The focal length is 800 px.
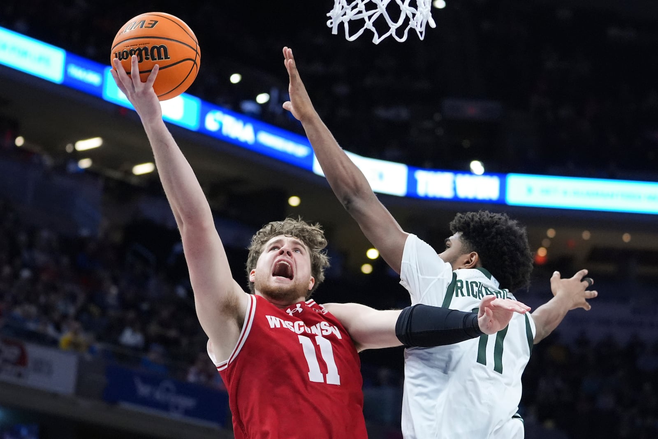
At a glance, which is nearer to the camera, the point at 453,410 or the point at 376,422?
the point at 453,410

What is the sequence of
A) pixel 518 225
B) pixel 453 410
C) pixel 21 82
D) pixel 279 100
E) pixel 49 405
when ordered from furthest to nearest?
pixel 279 100, pixel 21 82, pixel 49 405, pixel 518 225, pixel 453 410

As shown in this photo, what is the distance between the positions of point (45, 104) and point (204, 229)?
13.7m

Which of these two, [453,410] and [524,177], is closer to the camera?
[453,410]

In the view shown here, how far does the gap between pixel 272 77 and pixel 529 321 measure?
16401mm

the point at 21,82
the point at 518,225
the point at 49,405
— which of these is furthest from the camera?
the point at 21,82

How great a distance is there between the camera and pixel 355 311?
12.1ft

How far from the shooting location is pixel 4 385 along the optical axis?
37.8ft

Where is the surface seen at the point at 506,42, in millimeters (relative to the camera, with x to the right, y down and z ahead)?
(5379, -5360, 24172)

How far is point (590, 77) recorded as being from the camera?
922 inches

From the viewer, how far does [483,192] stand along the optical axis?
62.6ft

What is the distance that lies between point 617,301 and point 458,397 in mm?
18101

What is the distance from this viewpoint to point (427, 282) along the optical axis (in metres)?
3.44

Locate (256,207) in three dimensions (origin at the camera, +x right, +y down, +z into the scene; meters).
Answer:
(-1.86, -0.31, 20.30)

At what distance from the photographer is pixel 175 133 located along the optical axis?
1631cm

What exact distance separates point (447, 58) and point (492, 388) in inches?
845

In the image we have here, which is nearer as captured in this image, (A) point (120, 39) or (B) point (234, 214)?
(A) point (120, 39)

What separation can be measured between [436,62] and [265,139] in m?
7.98

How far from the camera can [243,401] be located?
3.31m

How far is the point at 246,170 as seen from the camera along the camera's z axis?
1869cm

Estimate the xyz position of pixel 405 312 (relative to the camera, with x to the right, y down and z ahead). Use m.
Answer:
(0.32, 0.39, 3.30)

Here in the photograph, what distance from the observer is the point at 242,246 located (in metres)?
19.6

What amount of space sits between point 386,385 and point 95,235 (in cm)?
686
